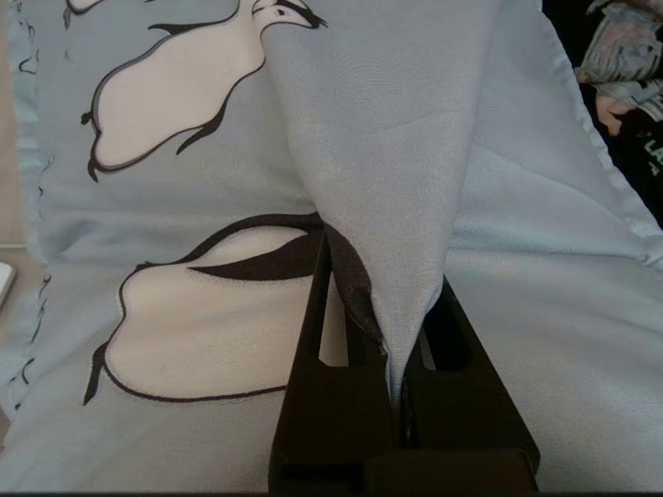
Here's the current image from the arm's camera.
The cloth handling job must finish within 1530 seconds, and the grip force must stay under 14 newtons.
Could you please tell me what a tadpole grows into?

A tadpole grows into a frog or a toad.

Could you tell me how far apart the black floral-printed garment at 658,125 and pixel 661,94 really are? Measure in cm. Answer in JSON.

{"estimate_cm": 2.9}

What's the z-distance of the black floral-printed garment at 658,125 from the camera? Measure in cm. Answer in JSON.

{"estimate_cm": 44.1}

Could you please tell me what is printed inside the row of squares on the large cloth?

The large cloth doesn't have a row of squares; it is printed with outlined bird-like figures.

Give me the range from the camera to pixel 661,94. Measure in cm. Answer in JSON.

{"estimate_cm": 43.9}

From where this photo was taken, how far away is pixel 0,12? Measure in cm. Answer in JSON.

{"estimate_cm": 45.3}

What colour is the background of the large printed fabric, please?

Light blue.

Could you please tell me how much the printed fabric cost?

I'm sorry, but the photo can't show what the fabric cost.

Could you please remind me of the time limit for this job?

The time limit for this job is 1530 seconds.

